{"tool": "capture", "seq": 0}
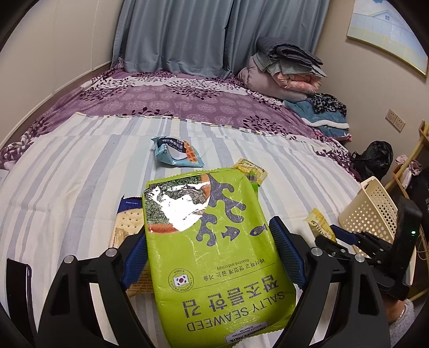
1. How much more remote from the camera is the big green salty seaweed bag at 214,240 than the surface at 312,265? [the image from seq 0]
3.6 centimetres
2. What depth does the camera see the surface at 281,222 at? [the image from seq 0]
10.2 centimetres
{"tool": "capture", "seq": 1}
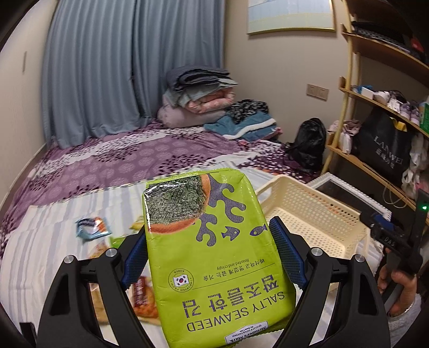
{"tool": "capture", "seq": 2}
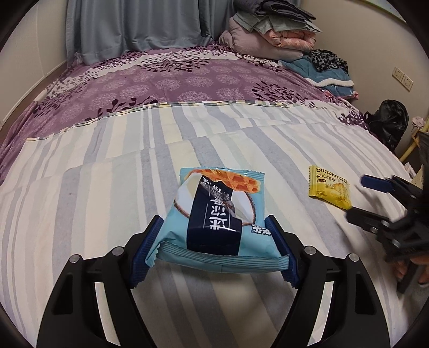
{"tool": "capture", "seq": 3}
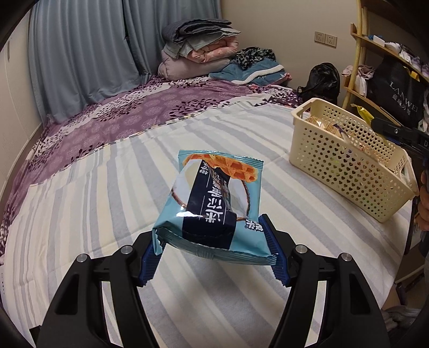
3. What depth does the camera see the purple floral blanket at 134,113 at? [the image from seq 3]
76.5 centimetres
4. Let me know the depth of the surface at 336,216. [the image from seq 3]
21.0 centimetres
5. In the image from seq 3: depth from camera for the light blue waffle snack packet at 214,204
8.8 centimetres
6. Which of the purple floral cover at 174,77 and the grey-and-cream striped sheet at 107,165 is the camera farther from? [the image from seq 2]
the purple floral cover
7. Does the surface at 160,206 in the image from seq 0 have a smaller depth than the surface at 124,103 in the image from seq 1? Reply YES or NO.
YES
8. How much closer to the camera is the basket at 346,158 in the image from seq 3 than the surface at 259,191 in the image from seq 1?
16.0 centimetres
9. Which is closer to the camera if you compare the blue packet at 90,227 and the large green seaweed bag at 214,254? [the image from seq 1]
the large green seaweed bag
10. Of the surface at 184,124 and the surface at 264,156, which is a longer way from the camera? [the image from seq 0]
the surface at 184,124
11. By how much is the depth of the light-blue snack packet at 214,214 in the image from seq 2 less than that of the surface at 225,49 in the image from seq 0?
99.2 centimetres
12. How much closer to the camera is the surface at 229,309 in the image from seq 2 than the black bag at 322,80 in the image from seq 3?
59.6 centimetres
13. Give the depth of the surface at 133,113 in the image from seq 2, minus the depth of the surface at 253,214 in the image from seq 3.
23.2 centimetres
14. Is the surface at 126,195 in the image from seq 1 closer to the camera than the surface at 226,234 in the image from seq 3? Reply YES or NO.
NO
